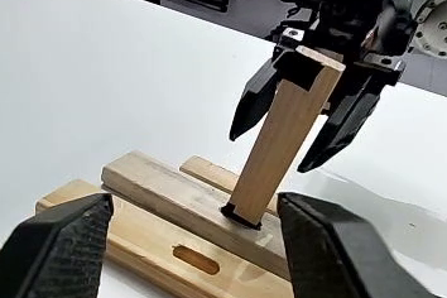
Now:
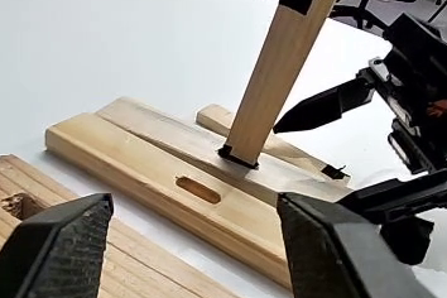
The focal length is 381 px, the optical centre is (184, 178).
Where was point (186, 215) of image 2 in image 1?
[185, 289]
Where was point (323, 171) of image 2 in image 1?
hidden
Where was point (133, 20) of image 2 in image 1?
[101, 67]
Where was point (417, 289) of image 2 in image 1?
on the gripper
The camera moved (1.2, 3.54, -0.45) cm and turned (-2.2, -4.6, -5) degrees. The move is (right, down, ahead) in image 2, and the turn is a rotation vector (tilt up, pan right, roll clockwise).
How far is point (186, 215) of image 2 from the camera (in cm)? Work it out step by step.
In image 1: (185, 289)
Lens distortion: small
Without the rotation = (185, 289) rotated by (2.2, 4.6, 5) degrees = (206, 275)
Shift in y = 275 - 215 = 60 px
Pixels from centre = 275 - 178 = 97 px
Depth = (focal length * move down - pixels from centre * move ahead) / shift = (381 * 3.54 - 97 * (-0.45)) / 60 = (1348.74 - (-43.65)) / 60 = 1392.39 / 60 = 23.2 cm
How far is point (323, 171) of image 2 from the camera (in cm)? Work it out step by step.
In image 1: hidden, so can't triangulate
Depth by eye ≈ 28.7 cm
